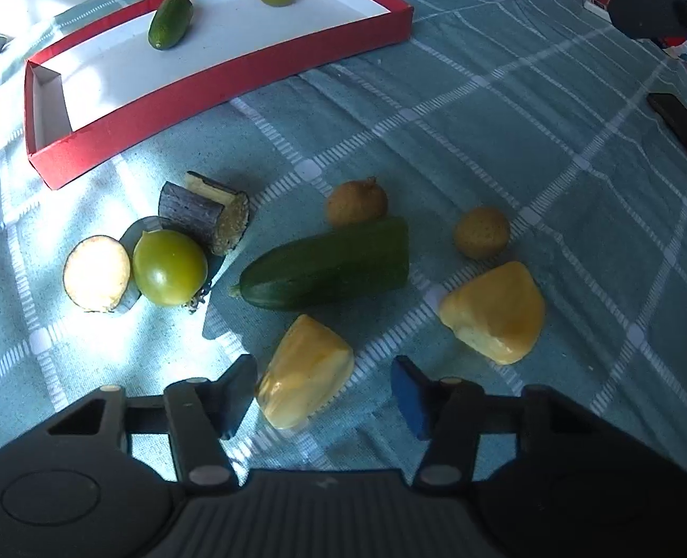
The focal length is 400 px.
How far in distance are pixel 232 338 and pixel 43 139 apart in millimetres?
219

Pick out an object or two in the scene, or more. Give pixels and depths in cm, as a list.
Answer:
- red tray (212, 85): 22.5 cm

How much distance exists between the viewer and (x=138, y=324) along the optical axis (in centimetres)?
17.2

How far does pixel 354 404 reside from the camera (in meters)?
0.163

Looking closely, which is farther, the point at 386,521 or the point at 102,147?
the point at 102,147

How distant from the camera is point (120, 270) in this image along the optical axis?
0.155m

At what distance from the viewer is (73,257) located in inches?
5.89

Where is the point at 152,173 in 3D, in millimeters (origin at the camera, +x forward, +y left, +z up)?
(215, 116, 64)

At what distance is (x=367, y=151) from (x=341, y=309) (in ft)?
0.345

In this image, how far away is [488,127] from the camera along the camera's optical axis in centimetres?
25.6

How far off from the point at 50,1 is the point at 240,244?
2.283 feet

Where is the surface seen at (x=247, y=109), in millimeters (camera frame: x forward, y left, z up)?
(241, 64, 114)

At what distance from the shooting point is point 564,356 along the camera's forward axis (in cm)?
18.0

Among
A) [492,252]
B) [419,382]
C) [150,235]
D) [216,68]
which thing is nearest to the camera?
[419,382]

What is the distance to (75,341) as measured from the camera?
0.163m

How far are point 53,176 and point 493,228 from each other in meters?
0.262

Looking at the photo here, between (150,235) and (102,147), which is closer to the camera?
(150,235)

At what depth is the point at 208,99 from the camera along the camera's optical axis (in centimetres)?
23.2
